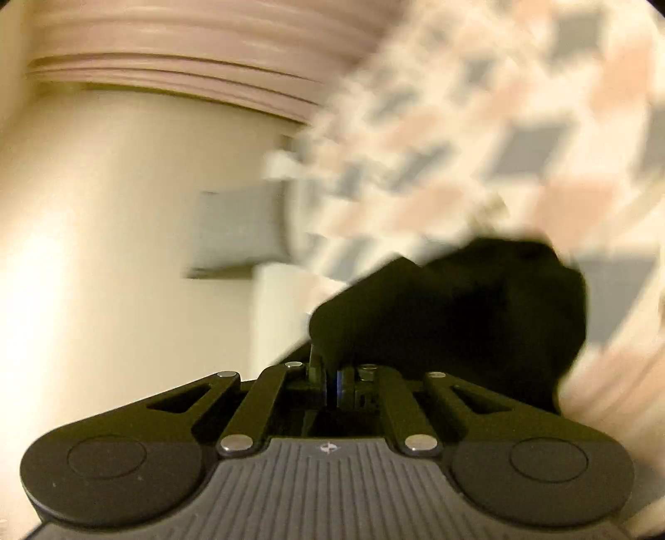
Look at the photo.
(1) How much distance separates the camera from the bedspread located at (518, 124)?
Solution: Depth: 389 millimetres.
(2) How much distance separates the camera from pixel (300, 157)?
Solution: Depth: 1173 millimetres.
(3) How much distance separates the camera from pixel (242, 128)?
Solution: Depth: 1557 millimetres.
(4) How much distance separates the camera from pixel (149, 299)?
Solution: Depth: 1045 millimetres.
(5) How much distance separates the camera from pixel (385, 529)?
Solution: Depth: 35 millimetres.
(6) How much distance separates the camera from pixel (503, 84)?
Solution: Depth: 411 millimetres.
